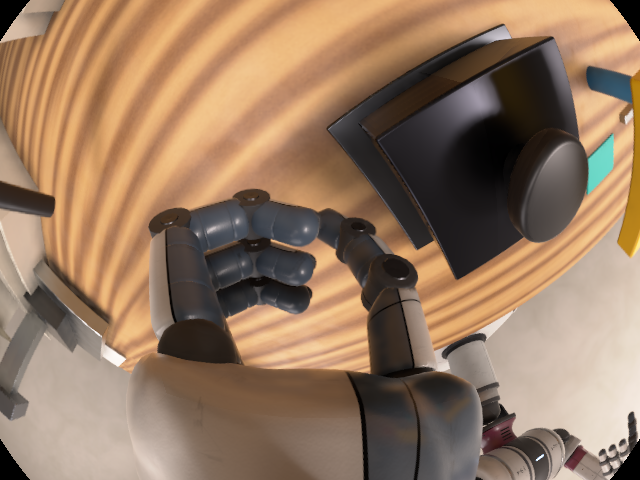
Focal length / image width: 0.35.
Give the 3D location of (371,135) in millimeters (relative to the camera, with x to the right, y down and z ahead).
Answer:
(25, -50, 100)

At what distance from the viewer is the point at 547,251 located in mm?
207

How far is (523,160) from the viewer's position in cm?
6.5

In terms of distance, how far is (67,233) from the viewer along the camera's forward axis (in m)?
0.213

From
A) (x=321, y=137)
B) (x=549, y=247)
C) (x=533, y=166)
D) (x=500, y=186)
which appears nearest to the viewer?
(x=533, y=166)

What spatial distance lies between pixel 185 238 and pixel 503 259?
311 millimetres

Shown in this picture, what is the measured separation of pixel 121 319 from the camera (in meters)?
0.358

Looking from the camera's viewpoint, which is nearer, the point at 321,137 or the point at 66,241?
the point at 321,137

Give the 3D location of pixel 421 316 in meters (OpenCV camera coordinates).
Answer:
(0.037, 0.028, 0.074)

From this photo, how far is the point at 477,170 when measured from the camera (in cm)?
9.5

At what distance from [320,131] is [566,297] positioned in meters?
2.454

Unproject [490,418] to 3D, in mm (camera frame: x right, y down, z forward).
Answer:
(545, 570, 414)

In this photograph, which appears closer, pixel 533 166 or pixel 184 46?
pixel 533 166

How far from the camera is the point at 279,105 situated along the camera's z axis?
0.137 meters

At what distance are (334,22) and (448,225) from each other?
0.491 feet

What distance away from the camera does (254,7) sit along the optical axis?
9.1 cm

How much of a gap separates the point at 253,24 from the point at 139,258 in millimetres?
289

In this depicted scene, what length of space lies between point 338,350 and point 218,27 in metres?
0.420

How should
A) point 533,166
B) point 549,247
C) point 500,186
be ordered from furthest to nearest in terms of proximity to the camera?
point 549,247
point 500,186
point 533,166

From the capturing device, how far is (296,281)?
3.78 inches

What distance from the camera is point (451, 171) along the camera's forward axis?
0.097 meters

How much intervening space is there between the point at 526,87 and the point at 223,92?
0.191 metres

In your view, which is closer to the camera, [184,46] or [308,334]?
[184,46]
